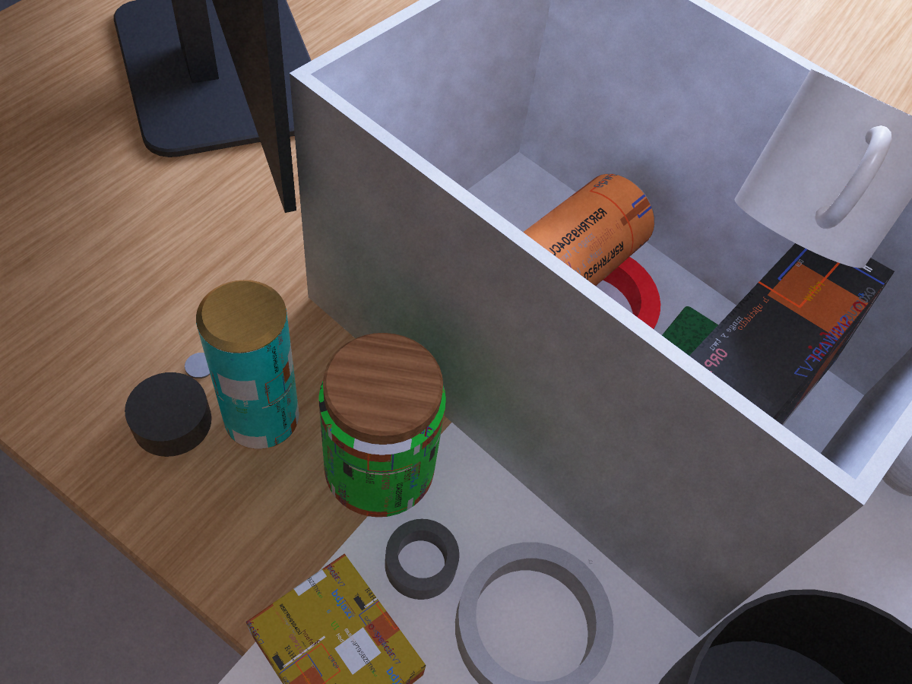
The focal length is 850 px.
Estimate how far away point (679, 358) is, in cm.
41.0
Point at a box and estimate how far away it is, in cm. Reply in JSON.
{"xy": [334, 633], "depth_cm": 51.0}
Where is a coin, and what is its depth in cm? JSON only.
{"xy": [197, 365], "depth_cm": 63.3}
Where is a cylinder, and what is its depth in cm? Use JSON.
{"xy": [168, 414], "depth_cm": 58.5}
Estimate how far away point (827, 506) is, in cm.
39.3
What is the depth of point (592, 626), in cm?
54.2
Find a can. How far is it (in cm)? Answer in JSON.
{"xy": [250, 362], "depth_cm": 50.5}
